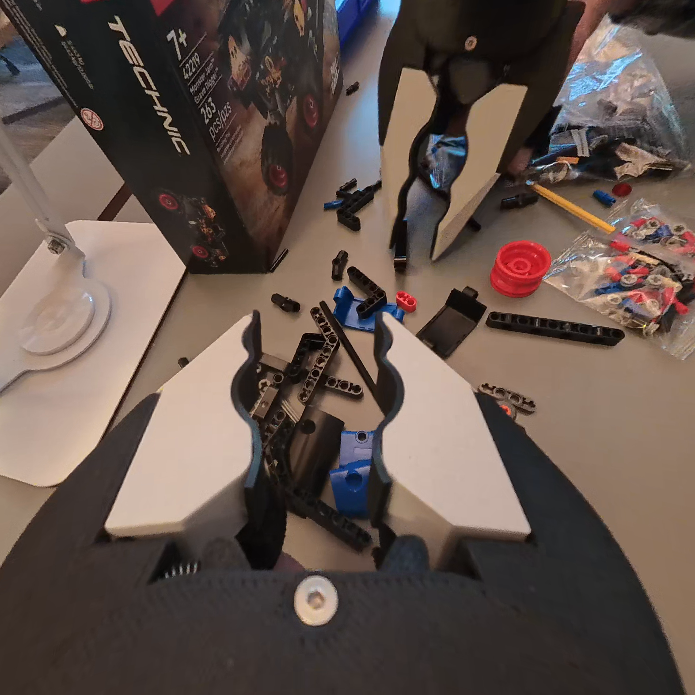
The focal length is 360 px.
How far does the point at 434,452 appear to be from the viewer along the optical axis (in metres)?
0.077

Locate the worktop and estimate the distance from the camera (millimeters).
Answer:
[583, 457], 194 millimeters

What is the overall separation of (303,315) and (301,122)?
0.166 meters

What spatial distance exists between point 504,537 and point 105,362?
277 millimetres

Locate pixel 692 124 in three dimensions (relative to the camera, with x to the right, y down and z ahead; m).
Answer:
(0.261, -0.170, 0.299)

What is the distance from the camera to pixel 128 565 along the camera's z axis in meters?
0.053

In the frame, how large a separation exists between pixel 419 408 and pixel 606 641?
0.160 ft

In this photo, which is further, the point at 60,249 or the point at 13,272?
the point at 13,272

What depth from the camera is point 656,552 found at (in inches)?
6.76

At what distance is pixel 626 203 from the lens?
27.0 centimetres

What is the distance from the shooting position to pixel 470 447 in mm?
79

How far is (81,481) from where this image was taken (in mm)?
65

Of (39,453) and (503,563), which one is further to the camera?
(39,453)

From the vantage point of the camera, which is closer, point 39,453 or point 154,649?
point 154,649

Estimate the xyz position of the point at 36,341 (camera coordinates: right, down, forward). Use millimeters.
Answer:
(-240, -5, 254)

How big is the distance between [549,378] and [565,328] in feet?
0.108

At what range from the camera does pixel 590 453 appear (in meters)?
0.194

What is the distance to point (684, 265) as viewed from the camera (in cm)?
23.1
